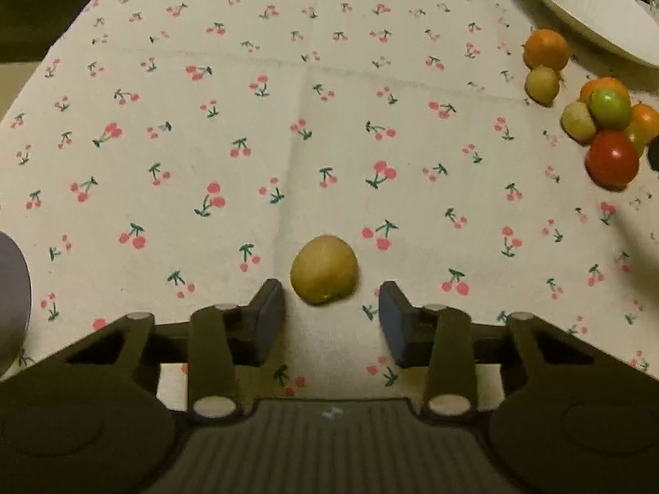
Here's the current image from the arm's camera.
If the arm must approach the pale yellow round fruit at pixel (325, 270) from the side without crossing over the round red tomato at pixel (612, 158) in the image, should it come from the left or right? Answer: Left
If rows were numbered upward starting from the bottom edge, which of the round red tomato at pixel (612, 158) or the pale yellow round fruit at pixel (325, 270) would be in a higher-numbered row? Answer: The round red tomato
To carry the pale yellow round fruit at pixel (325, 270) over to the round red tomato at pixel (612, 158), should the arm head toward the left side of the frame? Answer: No
